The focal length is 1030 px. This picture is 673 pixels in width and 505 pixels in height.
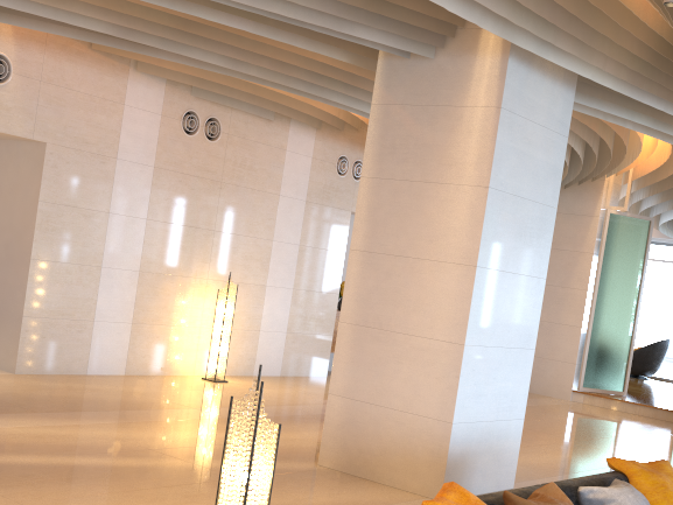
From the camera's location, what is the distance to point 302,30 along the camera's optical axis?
878cm

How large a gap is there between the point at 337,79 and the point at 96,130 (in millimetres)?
2942

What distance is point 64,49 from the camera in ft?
38.0

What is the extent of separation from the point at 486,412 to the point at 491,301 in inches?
36.9

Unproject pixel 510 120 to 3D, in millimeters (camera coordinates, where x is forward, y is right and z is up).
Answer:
(8260, 1376, 1040)

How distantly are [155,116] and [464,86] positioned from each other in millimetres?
5478

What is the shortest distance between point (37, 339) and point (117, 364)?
1.25 m

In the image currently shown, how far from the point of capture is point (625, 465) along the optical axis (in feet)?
23.2

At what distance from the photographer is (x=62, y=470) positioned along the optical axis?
23.8 ft

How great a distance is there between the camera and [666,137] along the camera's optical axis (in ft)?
35.6

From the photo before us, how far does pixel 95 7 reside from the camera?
30.5 feet

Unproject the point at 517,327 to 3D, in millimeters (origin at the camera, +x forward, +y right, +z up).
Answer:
(8766, 1535, -636)

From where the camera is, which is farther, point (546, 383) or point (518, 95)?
point (546, 383)

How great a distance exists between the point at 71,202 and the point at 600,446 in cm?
700

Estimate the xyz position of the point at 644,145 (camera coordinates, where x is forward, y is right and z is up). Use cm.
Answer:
(1611, 476, 165)

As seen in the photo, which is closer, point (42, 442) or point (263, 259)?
point (42, 442)

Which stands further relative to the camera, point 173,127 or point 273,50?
point 173,127

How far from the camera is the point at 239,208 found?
14.1 m

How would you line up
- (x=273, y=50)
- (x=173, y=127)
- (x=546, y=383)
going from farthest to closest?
(x=546, y=383), (x=173, y=127), (x=273, y=50)

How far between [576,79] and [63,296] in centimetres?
627

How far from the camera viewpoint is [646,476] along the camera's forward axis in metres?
7.02

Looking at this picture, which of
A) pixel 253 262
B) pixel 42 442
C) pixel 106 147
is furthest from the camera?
pixel 253 262

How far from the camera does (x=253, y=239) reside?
14391 mm
